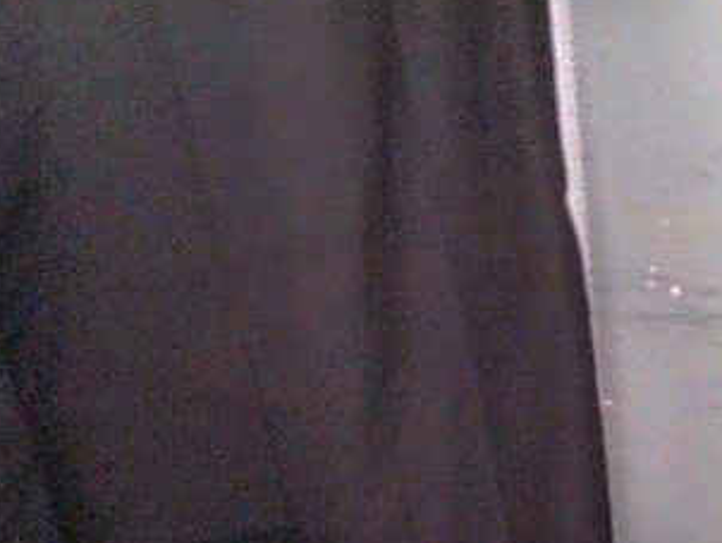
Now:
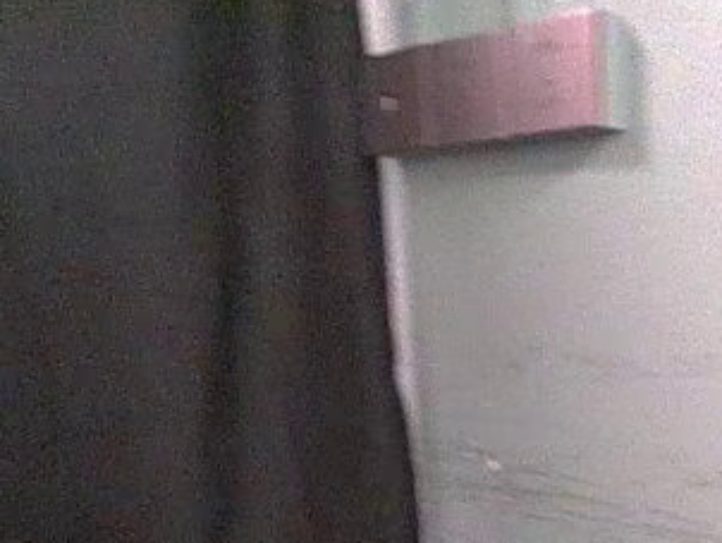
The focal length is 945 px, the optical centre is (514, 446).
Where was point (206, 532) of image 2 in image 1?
[373, 377]
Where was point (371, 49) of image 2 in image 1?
out of view
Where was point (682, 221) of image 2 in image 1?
out of view
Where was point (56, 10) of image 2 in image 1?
out of view
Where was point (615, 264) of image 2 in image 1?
out of view
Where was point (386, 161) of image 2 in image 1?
out of view
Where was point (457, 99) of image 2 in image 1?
out of view
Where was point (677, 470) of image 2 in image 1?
out of view
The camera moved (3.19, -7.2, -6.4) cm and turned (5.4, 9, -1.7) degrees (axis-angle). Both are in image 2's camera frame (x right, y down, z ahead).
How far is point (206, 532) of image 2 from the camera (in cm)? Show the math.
Match in image 1: (373, 377)
Lens distortion: small
Corrected for the turn = (373, 377) rotated by (-5.4, -9, 1.7) degrees = (218, 459)
Shift in y = 459 - 532 = -73 px
Pixels from centre = 459 - 446 = 13 px
Depth = (focal length * move down - pixels from centre * move ahead) / shift = (945 * (-7.2) - 13 * (-6.4)) / (-73) = (-6804 - (-83.2)) / (-73) = -6720.8 / (-73) = 92.1 cm
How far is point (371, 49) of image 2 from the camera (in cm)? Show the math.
Match in image 1: out of view, so can't triangulate
Depth by eye: about 86.4 cm
